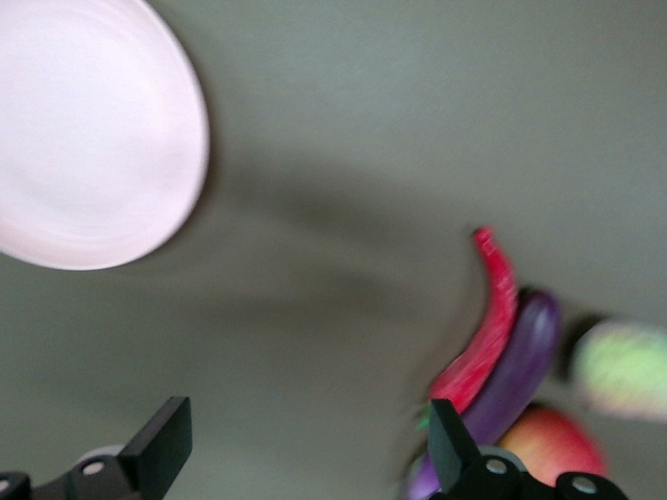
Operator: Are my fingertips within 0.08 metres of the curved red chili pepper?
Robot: No.
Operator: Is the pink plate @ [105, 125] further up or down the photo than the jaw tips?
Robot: Up.
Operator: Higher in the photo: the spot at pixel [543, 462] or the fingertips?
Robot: The fingertips.
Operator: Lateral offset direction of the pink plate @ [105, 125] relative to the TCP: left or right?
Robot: left
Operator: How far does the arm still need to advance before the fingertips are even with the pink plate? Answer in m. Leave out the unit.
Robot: 0.124
